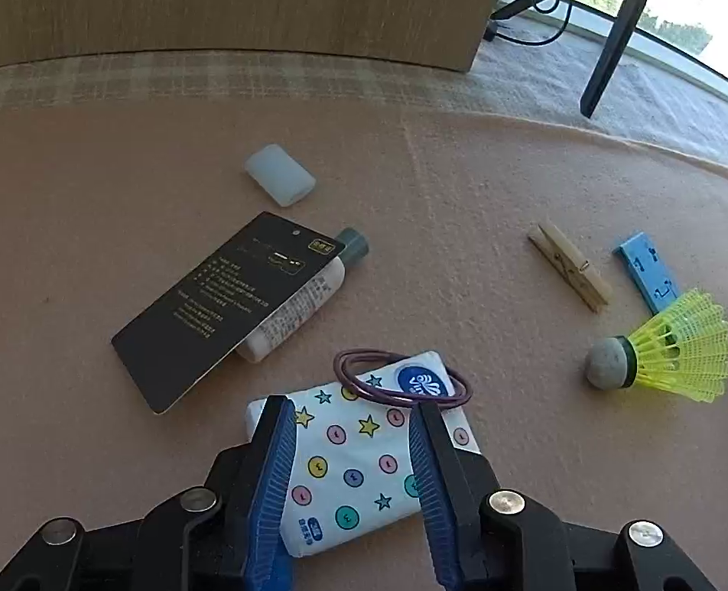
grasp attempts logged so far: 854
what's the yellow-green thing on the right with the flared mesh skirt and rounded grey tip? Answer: a badminton shuttlecock
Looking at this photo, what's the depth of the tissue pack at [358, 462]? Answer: around 0.143 m
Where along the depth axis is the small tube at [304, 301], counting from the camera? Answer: around 0.179 m
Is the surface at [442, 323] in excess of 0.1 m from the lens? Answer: yes
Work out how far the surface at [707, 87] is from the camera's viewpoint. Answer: around 0.518 m
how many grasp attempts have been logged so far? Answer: 854 grasp attempts have been logged so far.
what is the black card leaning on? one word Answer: Bottle
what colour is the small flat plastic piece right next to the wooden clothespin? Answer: It's blue.
